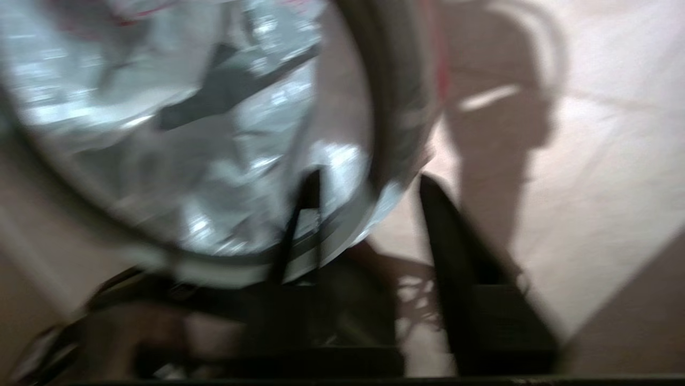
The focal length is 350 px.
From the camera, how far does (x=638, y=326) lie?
64.5cm

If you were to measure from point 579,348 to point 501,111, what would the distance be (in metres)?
0.553

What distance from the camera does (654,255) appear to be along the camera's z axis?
553mm

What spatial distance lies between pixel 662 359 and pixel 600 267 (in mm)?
298

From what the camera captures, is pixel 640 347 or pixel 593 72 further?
pixel 640 347

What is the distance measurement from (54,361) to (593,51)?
683 mm

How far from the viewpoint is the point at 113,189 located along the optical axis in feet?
0.718

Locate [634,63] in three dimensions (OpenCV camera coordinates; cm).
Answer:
(34.0, -15.3, 40.1)

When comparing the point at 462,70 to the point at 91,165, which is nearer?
the point at 91,165

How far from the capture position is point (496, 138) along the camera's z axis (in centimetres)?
47.6

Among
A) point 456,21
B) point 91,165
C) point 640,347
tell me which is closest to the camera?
point 91,165

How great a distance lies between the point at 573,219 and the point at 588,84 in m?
0.214

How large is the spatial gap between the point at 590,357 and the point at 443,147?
22.95 inches

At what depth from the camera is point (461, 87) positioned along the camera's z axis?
17.35 inches

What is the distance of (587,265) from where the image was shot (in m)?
0.583

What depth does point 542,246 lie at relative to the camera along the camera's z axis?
572mm

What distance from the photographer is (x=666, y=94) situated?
1.363 feet

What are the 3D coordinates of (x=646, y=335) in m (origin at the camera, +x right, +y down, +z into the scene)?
(0.580, 0.268, 0.657)

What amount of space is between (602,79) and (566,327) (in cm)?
48.7

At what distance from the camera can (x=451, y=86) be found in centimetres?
44.2

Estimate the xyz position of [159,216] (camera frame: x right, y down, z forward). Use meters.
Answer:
(-0.123, 0.014, 0.232)

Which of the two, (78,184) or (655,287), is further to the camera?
(655,287)

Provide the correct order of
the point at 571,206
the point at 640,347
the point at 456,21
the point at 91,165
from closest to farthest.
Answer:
1. the point at 91,165
2. the point at 456,21
3. the point at 571,206
4. the point at 640,347
